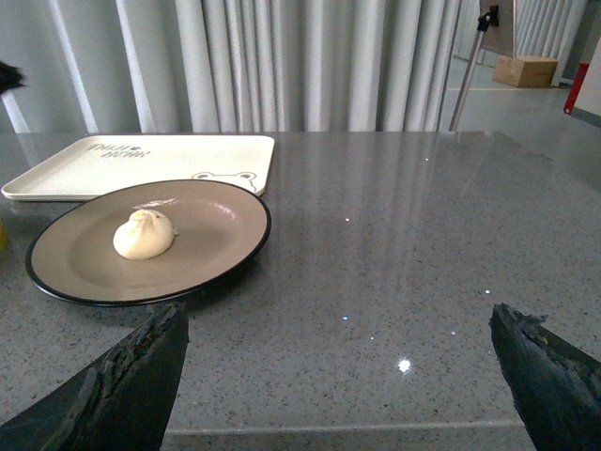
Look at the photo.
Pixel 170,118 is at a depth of 810 mm.
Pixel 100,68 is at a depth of 753 mm.
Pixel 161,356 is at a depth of 85 mm.
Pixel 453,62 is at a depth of 749 mm.
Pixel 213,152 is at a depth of 692 mm.
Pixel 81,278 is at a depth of 316 mm.
